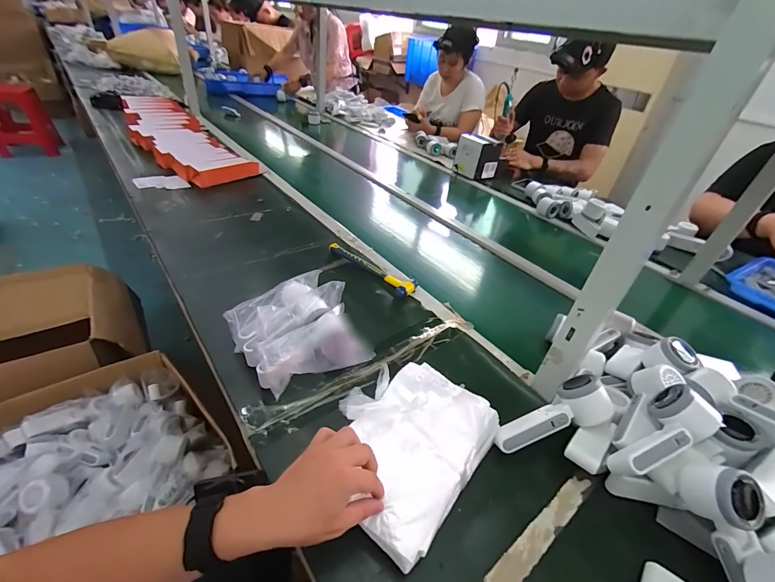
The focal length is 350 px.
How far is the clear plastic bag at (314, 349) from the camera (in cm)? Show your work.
Opposite edges: (258, 380), (361, 337)
Physical size across the line of sight ~ 18.0 cm
Size in pixels = sqrt((361 - 258)**2 + (380 - 337)**2) = 112 px
Depth = focal length * physical size / size in pixels = 350 * 18.0 / 112 = 56.2 cm
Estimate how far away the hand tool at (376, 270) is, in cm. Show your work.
Opposite edges: (329, 249), (415, 291)
Physical size across the line of sight ~ 22.1 cm
Size in pixels = sqrt((415 - 329)**2 + (291 - 249)**2) = 96 px
Depth = focal length * physical size / size in pixels = 350 * 22.1 / 96 = 80.6 cm
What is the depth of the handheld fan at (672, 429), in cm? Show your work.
Opposite edges: (608, 468), (713, 407)
Physical size across the line of sight ~ 15.2 cm
Size in pixels = sqrt((713 - 608)**2 + (468 - 407)**2) = 121 px
Depth = focal length * physical size / size in pixels = 350 * 15.2 / 121 = 44.0 cm
